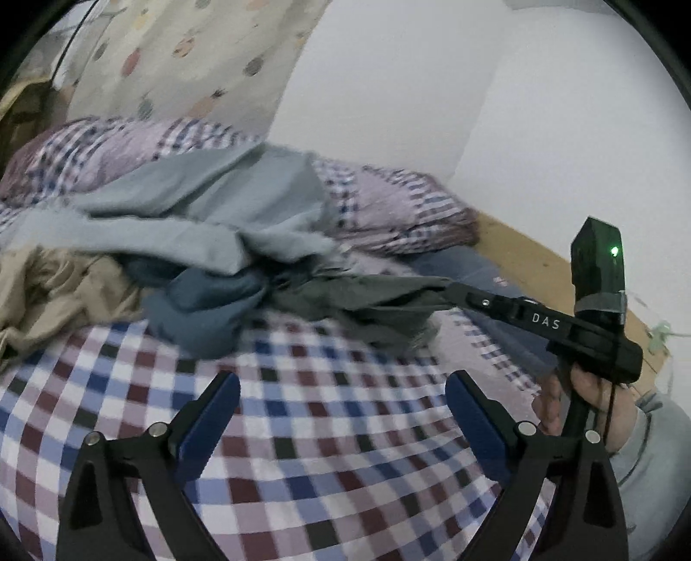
camera to pixel (484, 483) distance pls
Give it in centimeters. Digits only. 24.4
What's the distance from my viewpoint to pixel (498, 344)? Give it in centimeters. Digits only. 69.7
From the camera's point of view, how much farther is pixel (292, 497) than pixel (239, 504)? Give it in centimeters. Digits only. 2.3
Find the real distance, not the image one, between pixel (132, 176) and pixel (484, 483). Give it in centimeters. Digits only. 92.0
how far between pixel (261, 433) and pixel (239, 504)
Give it in centimeters. Digits only. 8.4
